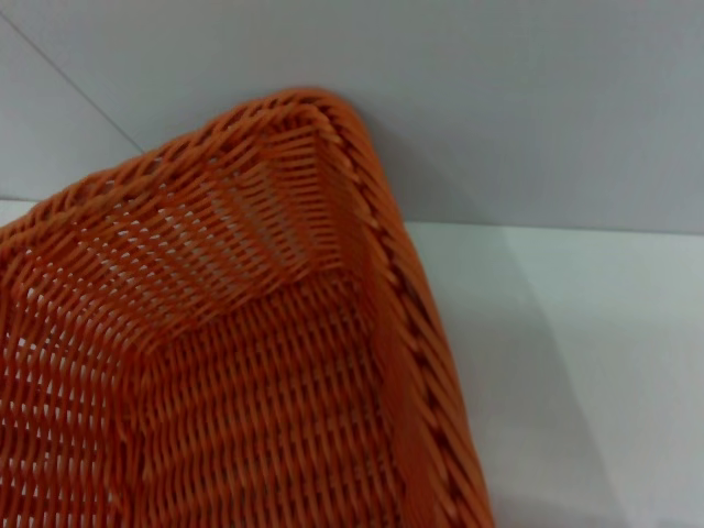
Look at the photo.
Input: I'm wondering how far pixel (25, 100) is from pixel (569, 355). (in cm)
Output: 29.4 cm
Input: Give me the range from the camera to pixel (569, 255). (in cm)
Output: 32.3 cm
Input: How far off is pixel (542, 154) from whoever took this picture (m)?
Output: 0.274 m
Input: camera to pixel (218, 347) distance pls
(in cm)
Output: 36.2 cm
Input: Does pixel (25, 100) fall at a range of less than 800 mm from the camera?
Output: Yes
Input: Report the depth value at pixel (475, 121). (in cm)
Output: 26.5 cm
